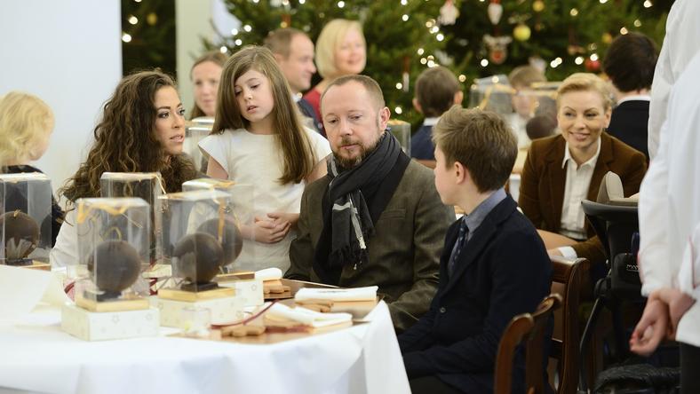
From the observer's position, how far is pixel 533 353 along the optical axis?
4.48m

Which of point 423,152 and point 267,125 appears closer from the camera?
point 267,125

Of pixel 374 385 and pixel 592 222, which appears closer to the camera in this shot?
pixel 374 385

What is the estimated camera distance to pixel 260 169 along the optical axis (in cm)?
673

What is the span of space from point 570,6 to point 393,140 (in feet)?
36.6

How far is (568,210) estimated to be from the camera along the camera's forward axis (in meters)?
7.91

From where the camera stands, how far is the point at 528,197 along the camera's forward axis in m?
8.17

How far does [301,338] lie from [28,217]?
1432mm

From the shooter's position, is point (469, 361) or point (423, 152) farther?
point (423, 152)

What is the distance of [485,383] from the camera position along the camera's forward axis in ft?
15.9

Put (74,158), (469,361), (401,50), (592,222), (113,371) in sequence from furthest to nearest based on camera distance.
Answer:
1. (401,50)
2. (74,158)
3. (592,222)
4. (469,361)
5. (113,371)

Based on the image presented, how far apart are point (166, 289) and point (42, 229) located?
1.15 metres

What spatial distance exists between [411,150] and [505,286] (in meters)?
5.97

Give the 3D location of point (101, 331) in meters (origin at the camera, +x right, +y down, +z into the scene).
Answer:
(-0.61, 0.33, 4.00)

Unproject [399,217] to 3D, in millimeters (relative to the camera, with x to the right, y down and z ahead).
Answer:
(176, 75, 5815)

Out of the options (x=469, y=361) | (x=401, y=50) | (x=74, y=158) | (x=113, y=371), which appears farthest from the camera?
(x=401, y=50)

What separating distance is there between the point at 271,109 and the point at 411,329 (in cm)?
176

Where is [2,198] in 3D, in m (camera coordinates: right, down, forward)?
(-1.10, 0.00, 5.13)

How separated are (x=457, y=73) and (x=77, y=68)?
18.9 feet

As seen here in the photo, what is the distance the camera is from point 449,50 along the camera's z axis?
1794 cm

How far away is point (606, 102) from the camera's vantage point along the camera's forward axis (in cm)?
796

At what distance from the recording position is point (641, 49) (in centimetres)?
883

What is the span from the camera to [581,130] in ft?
25.3
